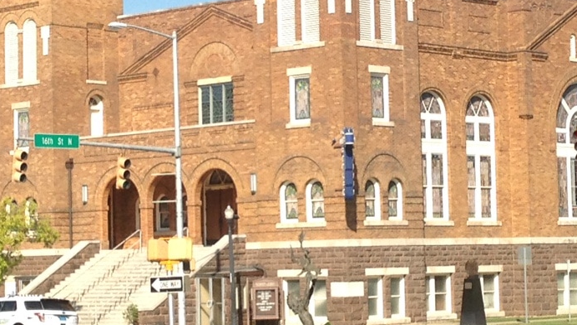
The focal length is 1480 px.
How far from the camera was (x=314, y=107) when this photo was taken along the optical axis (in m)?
50.2

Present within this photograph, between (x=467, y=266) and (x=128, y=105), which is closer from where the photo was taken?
(x=467, y=266)

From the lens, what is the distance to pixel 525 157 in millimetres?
55246

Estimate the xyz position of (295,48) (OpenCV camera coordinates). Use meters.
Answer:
(0.23, -3.92, 50.72)

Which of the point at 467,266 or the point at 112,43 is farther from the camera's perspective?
the point at 112,43

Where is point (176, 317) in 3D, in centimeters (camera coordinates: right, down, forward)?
(-389, 539, 5176)

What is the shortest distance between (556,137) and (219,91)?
13.1m

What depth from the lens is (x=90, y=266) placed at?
185 ft

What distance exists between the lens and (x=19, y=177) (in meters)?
41.2

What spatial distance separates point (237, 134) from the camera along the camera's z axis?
52489 millimetres

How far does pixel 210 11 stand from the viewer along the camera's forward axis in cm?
5544

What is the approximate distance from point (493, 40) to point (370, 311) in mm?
11973

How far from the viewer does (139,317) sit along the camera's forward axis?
49.9 meters

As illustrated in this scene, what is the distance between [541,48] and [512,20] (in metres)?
1.73

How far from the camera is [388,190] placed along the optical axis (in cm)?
5080

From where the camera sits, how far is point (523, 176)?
181 ft

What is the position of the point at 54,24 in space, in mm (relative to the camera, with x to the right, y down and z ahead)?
(-9166, -5423, 58124)

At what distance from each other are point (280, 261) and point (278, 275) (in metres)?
0.49

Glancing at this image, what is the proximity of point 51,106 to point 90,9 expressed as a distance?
4.31m

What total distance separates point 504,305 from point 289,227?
31.7 feet

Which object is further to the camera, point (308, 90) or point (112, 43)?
point (112, 43)
